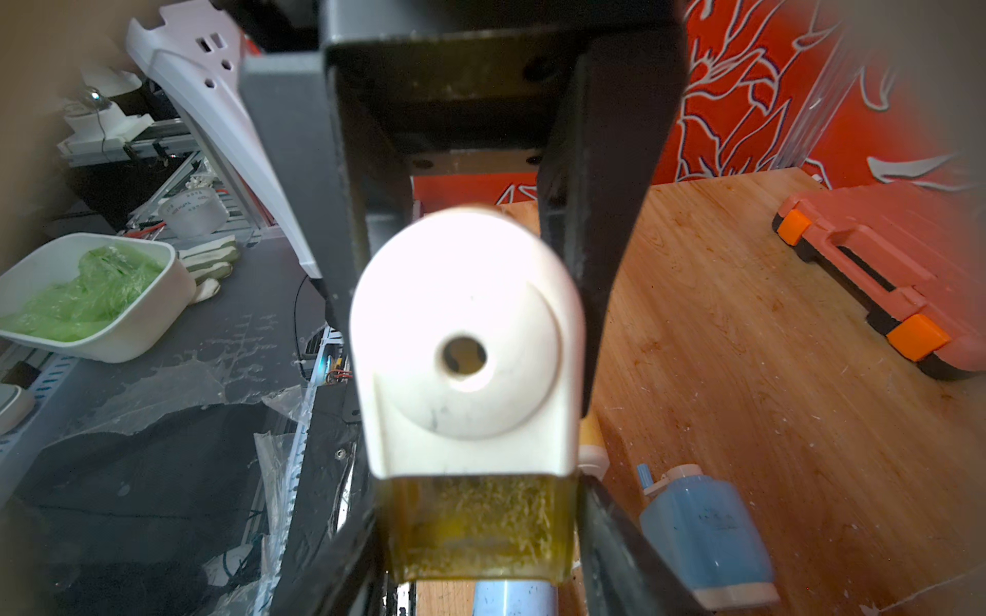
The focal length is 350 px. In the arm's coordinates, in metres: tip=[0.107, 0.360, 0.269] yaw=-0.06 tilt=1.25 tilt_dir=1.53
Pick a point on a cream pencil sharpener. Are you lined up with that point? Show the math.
Cream pencil sharpener: at (465, 341)
Going straight down, the gripper lands at: (498, 591)
Gap right in the image ≈ 0.000 m
Gap up in the image ≈ 0.008 m
Image right, in the arm's axes = (cos(yaw), sin(yaw)) = (cos(-0.06), sin(-0.06)) = (0.998, -0.060)
Image up, in the arm's axes = (-sin(yaw), cos(yaw)) = (0.060, 0.998)
Move = gap right × image right + gap up × image up = 0.000 × (0.998, -0.060) + 0.008 × (0.060, 0.998) = (0.000, 0.008) m
Goal = tip + move = (0.107, 0.360) + (0.000, 0.008) = (0.107, 0.368) m
Distance to move = √(0.000² + 0.008²) = 0.008 m
Lined up (within 0.02 m)? 0.008 < 0.02, so yes
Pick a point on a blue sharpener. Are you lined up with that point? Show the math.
Blue sharpener: at (704, 534)
Going straight down, the gripper lands at: (498, 591)
Gap right in the image ≈ 0.138 m
Gap up in the image ≈ 0.029 m
Image right, in the arm's axes = (cos(yaw), sin(yaw)) = (cos(-0.06), sin(-0.06)) = (0.998, -0.060)
Image up, in the arm's axes = (-sin(yaw), cos(yaw)) = (0.060, 0.998)
Move = gap right × image right + gap up × image up = 0.138 × (0.998, -0.060) + 0.029 × (0.060, 0.998) = (0.139, 0.021) m
Goal = tip + move = (0.107, 0.360) + (0.139, 0.021) = (0.246, 0.381) m
Distance to move = √(0.139² + 0.021²) = 0.141 m
Lined up (within 0.02 m)? 0.141 ≥ 0.02, so no
